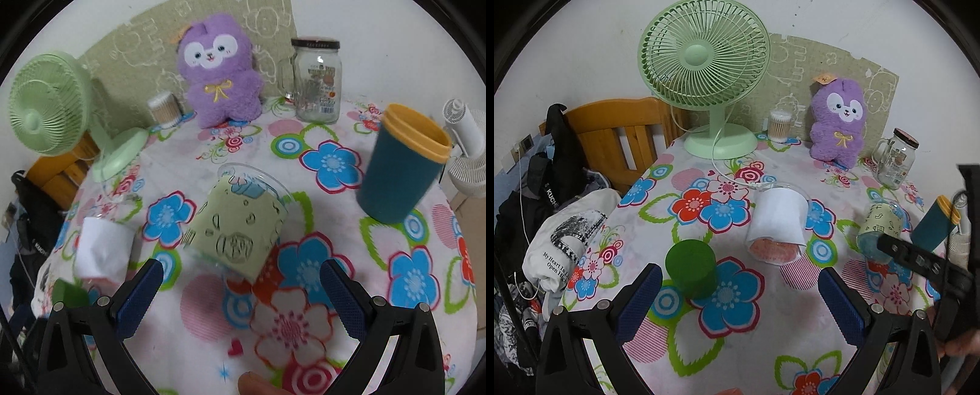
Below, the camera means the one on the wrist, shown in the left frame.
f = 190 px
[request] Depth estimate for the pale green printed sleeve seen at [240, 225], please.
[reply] Around 122 millimeters.
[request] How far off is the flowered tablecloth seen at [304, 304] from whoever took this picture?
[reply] Around 136 millimeters.
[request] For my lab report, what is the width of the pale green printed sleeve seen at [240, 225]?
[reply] Around 59 millimeters.
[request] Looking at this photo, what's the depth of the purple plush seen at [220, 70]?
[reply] Around 237 millimeters.
